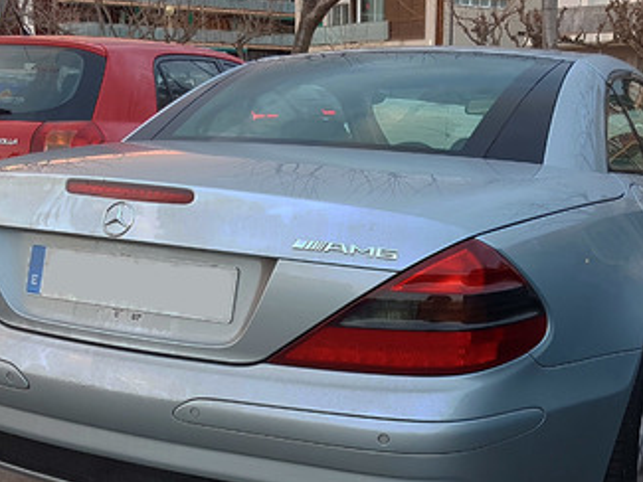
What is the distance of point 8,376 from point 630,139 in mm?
2021

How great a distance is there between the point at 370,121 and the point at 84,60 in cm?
252

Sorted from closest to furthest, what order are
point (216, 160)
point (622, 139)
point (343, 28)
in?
point (216, 160) → point (622, 139) → point (343, 28)

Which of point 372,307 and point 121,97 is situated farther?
point 121,97

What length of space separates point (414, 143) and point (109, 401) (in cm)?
118

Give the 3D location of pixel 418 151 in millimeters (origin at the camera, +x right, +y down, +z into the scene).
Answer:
(274, -252, 2743)

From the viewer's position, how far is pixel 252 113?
3.22 m

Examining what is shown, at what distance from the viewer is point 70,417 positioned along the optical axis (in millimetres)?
2249

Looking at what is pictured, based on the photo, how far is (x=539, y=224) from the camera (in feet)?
7.11

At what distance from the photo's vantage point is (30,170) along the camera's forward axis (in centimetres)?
249

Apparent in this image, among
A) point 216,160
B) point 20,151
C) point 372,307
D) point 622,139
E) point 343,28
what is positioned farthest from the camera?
point 343,28

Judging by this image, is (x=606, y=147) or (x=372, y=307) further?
(x=606, y=147)

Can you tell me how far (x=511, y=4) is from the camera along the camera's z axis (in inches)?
1758

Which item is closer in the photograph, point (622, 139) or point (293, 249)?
point (293, 249)

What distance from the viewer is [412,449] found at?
6.33 feet

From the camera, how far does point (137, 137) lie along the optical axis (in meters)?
3.23

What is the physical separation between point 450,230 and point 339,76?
4.80 feet

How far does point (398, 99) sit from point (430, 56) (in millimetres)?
356

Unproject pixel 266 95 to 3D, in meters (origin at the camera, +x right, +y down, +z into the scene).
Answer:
(-0.19, -0.49, 3.34)

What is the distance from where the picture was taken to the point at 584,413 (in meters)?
2.19

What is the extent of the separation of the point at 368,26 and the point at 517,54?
4886 centimetres

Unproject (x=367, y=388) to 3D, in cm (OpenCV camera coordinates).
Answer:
(9, 30, 198)

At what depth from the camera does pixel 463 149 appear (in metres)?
2.72
